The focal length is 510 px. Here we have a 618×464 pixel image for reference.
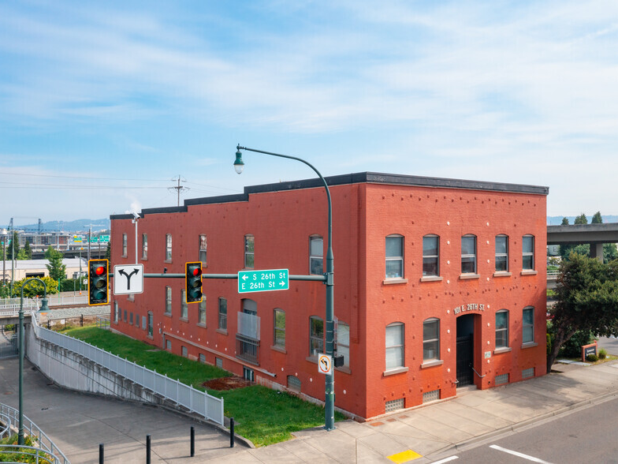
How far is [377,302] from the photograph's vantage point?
63.4 feet

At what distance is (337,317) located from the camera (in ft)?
67.1

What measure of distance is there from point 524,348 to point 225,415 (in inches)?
567

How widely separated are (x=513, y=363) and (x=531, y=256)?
5.27 m

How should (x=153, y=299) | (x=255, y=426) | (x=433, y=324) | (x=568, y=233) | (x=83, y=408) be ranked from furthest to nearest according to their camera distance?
(x=568, y=233)
(x=153, y=299)
(x=83, y=408)
(x=433, y=324)
(x=255, y=426)

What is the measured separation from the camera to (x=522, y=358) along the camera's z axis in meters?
24.2

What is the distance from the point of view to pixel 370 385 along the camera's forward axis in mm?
18921

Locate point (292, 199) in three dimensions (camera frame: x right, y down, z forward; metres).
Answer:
(-0.73, -1.47, 22.80)

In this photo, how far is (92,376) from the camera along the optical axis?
31782 mm

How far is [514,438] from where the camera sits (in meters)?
16.9

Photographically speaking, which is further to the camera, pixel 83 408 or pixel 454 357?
pixel 83 408

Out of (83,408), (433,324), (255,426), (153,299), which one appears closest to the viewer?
(255,426)

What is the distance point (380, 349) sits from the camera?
63.5ft

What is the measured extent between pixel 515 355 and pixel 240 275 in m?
14.2

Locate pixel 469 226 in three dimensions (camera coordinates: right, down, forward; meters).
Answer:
(7.09, -0.26, 22.36)

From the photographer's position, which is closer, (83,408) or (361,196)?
(361,196)

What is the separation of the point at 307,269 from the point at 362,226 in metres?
3.99

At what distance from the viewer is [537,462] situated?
14797mm

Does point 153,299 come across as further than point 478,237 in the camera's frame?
Yes

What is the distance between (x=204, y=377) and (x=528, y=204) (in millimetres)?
18522

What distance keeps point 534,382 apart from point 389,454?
11.5 metres

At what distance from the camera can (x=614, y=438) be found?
1668 cm

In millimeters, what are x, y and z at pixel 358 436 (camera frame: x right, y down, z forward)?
(1662, 6902, 17097)
